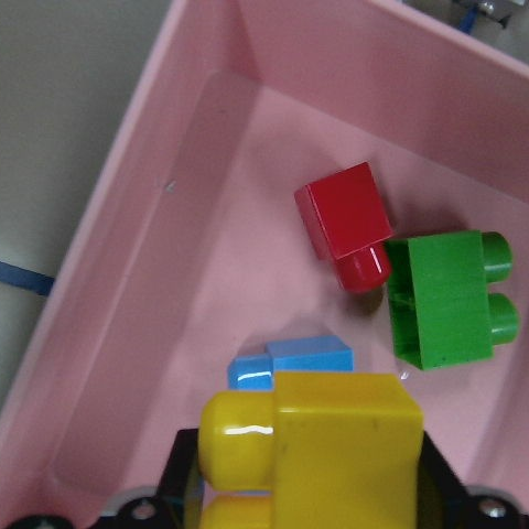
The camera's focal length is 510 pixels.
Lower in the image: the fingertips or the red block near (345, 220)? In the image, the fingertips appear lower than the red block near (345, 220).
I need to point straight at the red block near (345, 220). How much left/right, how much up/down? Move 22 mm to the right and 70 mm up to align with the red block near (345, 220).
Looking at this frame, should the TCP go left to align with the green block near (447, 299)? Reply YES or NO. NO
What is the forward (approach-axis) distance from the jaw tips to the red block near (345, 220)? It's 82 mm.
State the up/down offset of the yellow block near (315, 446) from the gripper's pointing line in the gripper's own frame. Estimate: 17 mm up.
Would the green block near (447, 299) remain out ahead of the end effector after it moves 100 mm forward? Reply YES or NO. NO
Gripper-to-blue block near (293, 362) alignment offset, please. The move is 1 mm to the left and 5 mm up.
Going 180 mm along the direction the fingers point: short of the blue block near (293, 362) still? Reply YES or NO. NO
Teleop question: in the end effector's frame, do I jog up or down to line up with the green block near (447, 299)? In the tool frame, pointing straight at the green block near (447, 299) requires the gripper to move up.
